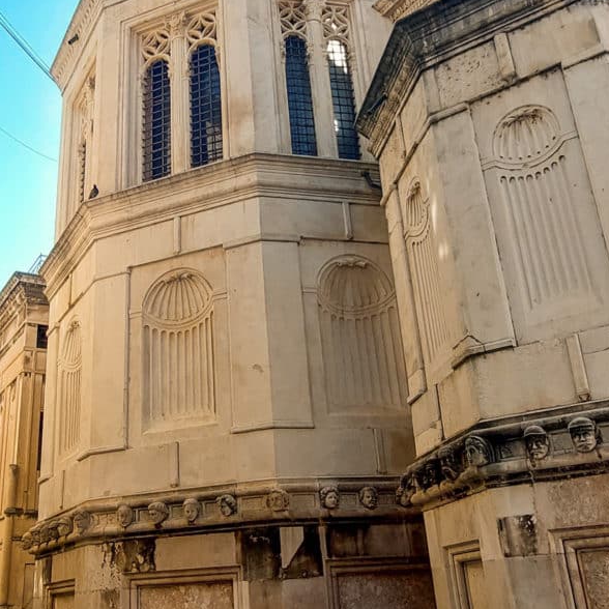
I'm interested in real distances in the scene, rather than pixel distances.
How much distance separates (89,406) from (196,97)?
512 cm

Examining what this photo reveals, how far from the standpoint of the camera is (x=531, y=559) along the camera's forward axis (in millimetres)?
7082

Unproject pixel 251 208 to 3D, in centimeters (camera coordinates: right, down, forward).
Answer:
(-76, -136, 1150)

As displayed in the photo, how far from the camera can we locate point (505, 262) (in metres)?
7.95

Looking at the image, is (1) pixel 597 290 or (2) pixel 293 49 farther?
(2) pixel 293 49

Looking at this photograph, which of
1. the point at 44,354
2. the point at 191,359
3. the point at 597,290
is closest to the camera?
the point at 597,290

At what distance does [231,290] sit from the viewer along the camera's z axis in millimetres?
11244

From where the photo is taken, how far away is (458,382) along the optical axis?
8.10m

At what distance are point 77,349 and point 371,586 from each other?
19.2ft

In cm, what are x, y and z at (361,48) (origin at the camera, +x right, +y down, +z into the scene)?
(96, -425, 1330)

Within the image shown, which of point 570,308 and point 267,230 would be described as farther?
point 267,230

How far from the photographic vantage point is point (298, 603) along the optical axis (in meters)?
9.83

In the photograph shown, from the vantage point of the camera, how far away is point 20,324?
56.5ft

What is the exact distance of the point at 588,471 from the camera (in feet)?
22.9

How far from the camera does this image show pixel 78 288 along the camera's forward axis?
42.5 ft

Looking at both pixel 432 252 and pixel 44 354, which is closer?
pixel 432 252

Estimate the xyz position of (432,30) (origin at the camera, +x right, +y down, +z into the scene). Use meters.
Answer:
(1.44, -3.07, 9.03)

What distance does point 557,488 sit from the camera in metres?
7.10

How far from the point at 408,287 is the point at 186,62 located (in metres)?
5.93

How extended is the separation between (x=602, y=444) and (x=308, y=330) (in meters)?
4.87

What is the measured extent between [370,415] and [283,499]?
1.73m

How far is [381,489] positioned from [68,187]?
8.31m

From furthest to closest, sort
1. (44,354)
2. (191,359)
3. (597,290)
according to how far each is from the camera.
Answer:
(44,354)
(191,359)
(597,290)
